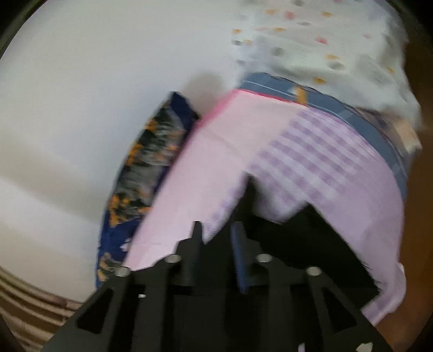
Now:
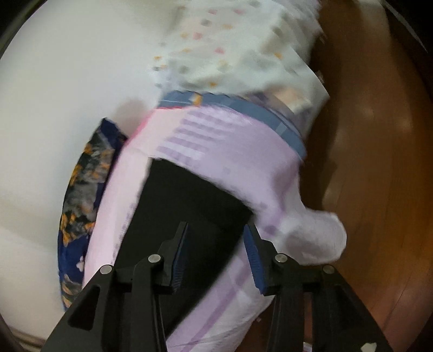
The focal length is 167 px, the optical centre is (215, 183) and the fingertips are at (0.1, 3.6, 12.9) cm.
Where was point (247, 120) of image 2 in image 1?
[369, 150]
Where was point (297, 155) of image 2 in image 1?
[403, 206]
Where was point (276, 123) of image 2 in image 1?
[393, 161]
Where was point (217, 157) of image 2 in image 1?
[356, 208]
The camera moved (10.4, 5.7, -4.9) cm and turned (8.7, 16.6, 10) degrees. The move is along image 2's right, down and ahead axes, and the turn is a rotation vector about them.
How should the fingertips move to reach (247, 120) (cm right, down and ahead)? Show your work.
Same point in image 1: (369, 150)
Lens distortion: too large to triangulate
Depth by eye ≈ 26.9 cm
Right of the camera ≈ 5.5 cm
Down from the camera ≈ -10.8 cm
Offset = (right, down, depth) - fingertips = (5.5, -10.8, 26.9) - (0.1, 3.6, 12.9) = (5.4, -14.4, 14.0) cm
If I closed now, would that point be between the fingertips? no
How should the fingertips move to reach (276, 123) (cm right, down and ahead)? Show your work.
Same point in image 1: (393, 161)
Lens distortion: too large to triangulate
Depth by eye ≈ 26.0 cm
Right of the camera ≈ 10.6 cm
Down from the camera ≈ -10.4 cm
Offset = (right, down, depth) - fingertips = (10.6, -10.4, 26.0) - (0.1, 3.6, 12.9) = (10.5, -14.0, 13.1) cm
If I closed now, would that point be between the fingertips? no
